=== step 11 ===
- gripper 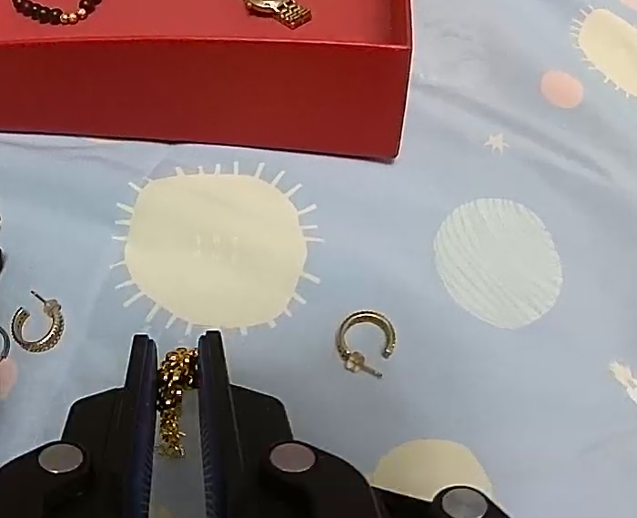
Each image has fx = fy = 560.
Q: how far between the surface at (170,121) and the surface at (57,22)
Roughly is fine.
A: 117mm.
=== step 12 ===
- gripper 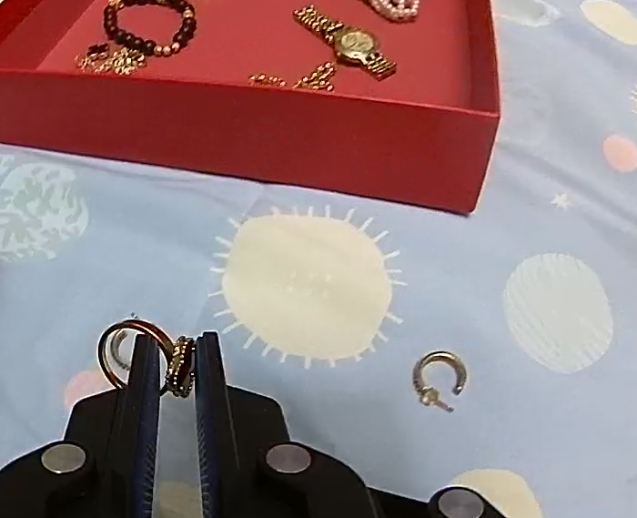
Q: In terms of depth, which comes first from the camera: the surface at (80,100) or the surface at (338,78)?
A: The surface at (80,100).
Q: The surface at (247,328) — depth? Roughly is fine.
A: 189mm.
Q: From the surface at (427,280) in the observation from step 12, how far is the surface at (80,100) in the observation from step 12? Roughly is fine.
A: 152mm.
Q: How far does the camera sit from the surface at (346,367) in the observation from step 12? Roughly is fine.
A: 183mm.
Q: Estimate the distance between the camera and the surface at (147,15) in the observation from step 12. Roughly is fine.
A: 300mm.
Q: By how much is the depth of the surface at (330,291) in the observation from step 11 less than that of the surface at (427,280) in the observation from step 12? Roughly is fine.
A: 26mm.
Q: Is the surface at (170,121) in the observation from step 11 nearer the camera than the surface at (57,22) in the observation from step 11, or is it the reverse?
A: The surface at (170,121) in the observation from step 11.
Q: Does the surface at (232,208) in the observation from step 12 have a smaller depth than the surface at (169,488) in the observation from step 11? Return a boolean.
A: False
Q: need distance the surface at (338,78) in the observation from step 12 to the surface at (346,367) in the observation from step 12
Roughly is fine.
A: 144mm.
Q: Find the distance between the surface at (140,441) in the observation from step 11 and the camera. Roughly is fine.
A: 86mm.
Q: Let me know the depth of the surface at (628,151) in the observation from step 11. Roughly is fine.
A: 204mm.
